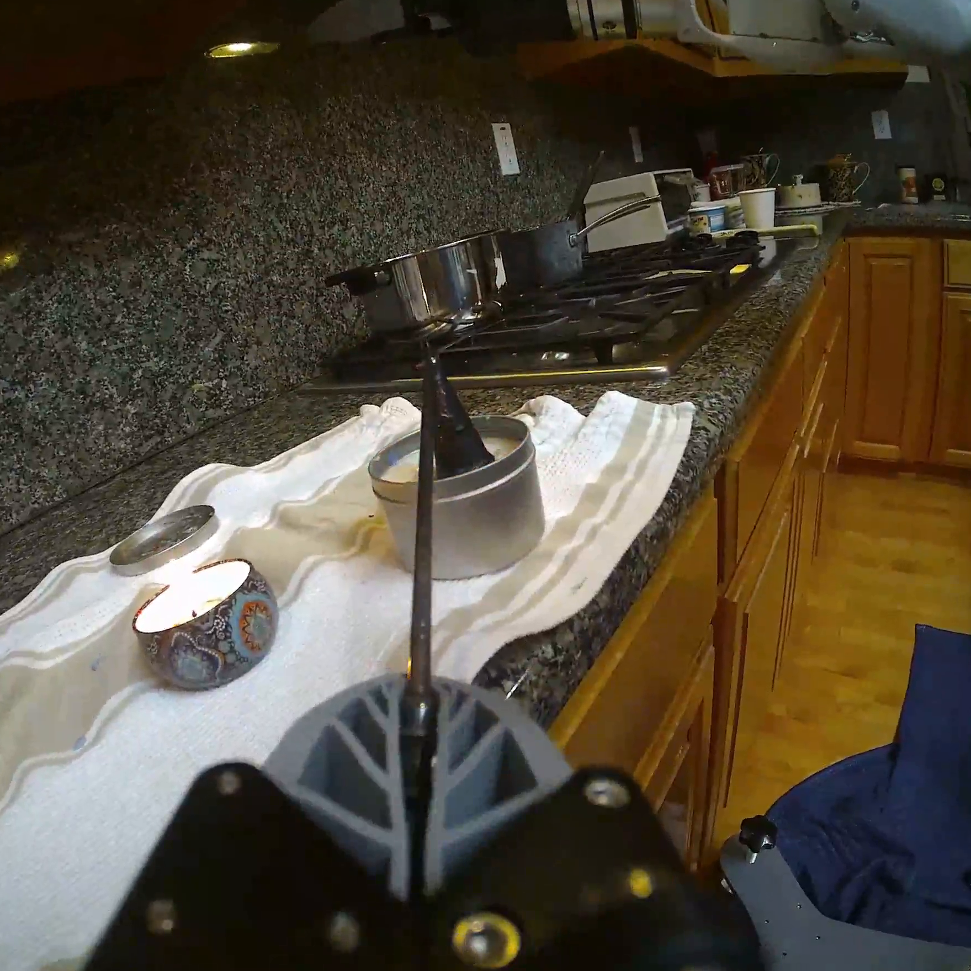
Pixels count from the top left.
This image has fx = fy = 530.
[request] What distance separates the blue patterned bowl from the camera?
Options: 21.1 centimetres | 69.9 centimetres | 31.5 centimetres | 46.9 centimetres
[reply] 21.1 centimetres
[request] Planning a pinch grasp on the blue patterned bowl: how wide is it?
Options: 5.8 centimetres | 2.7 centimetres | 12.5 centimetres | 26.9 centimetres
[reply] 5.8 centimetres
